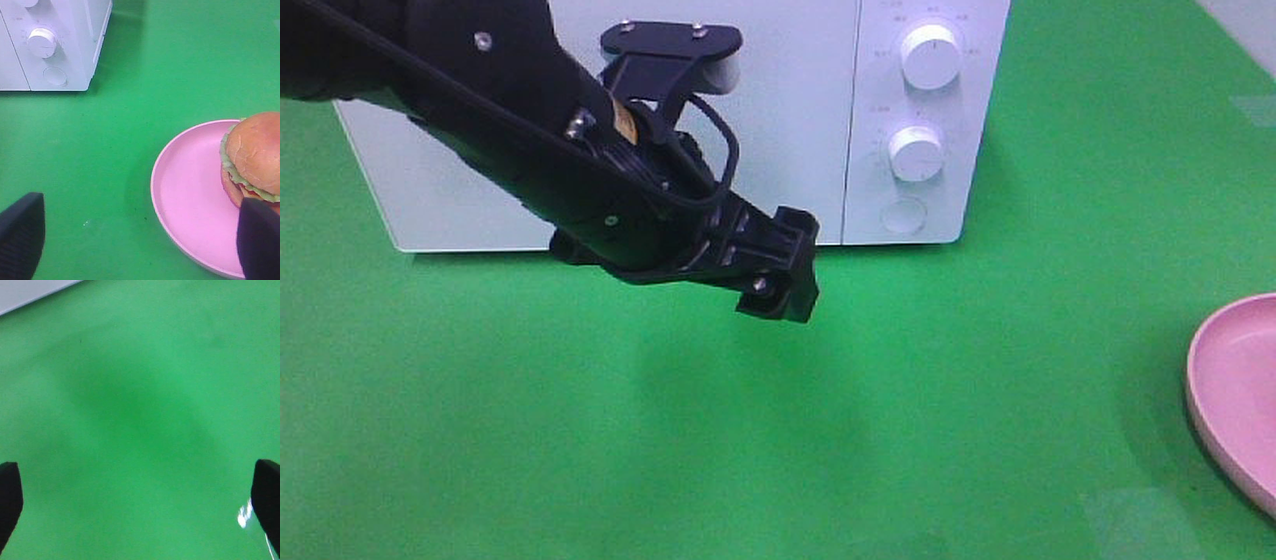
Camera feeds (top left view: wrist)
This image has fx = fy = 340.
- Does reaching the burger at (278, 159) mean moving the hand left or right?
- right
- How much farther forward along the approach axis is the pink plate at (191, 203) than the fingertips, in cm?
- 24 cm
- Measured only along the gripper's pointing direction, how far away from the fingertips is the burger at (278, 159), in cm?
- 19 cm
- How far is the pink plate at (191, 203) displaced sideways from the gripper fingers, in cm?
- 6 cm right
